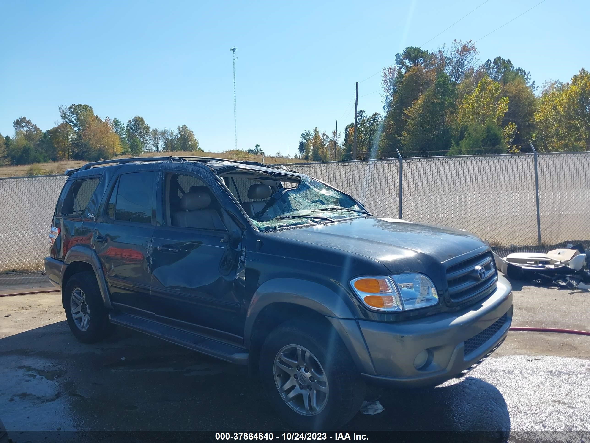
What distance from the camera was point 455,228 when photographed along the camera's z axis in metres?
4.22

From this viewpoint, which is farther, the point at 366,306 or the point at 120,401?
the point at 120,401

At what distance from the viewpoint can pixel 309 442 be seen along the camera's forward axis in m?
3.15

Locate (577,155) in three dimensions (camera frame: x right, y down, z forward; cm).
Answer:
(629, -148, 994)

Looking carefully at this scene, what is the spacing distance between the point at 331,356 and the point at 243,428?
0.99 meters

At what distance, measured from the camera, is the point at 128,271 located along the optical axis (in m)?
4.52

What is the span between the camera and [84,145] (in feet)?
147

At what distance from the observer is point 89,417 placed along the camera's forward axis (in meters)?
3.57

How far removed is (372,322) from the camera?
113 inches

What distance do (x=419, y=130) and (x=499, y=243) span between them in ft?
131

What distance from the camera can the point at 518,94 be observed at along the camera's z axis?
5522 cm

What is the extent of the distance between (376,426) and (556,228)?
8358 mm

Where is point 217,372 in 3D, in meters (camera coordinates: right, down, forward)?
(-0.78, 1.50, 4.46)

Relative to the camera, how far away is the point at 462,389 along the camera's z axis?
3.92 m

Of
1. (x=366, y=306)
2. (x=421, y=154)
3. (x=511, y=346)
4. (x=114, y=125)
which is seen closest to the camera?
(x=366, y=306)

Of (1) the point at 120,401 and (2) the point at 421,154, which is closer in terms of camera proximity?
(1) the point at 120,401

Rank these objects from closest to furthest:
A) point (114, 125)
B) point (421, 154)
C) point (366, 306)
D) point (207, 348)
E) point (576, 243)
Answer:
point (366, 306) → point (207, 348) → point (576, 243) → point (421, 154) → point (114, 125)

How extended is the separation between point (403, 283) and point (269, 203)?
166cm

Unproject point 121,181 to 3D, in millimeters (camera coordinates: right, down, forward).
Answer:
(-1902, -436, 4902)

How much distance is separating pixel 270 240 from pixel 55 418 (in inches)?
88.8

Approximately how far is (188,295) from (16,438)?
5.23ft

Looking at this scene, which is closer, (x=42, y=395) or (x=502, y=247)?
(x=42, y=395)

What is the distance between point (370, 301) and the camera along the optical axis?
9.53 feet
